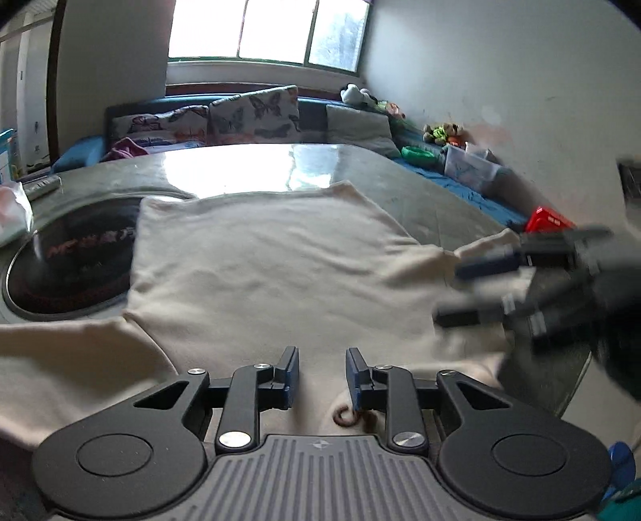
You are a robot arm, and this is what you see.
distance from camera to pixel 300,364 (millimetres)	171
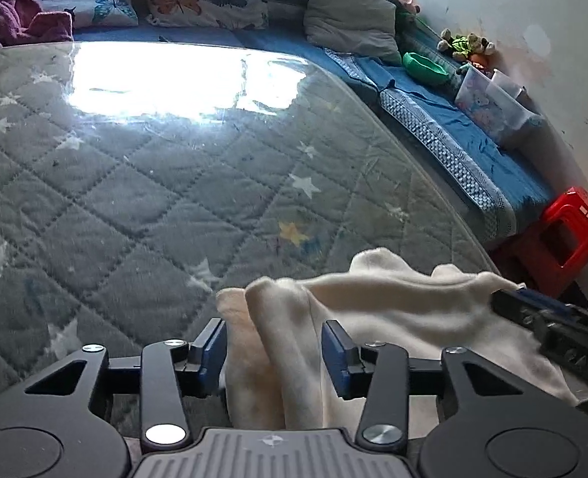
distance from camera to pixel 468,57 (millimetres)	1772
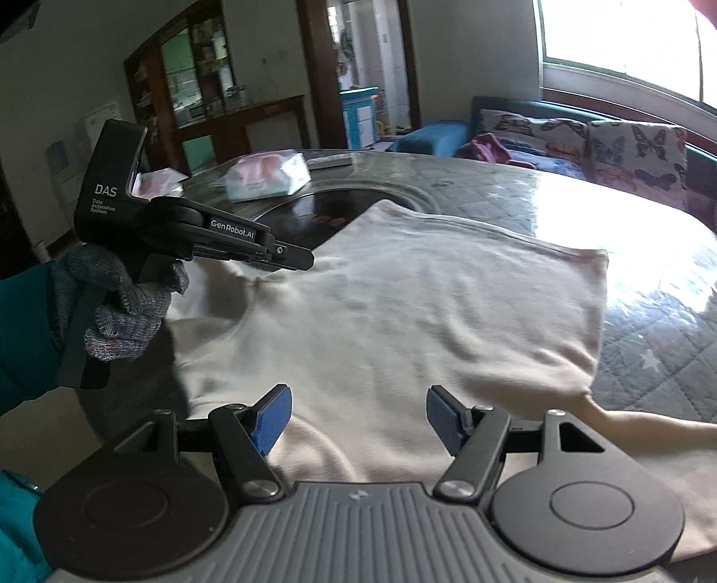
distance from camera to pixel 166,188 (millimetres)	611
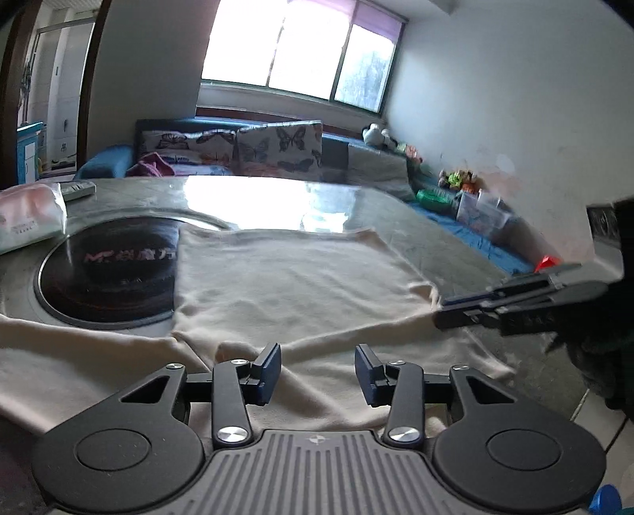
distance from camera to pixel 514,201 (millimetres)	1830
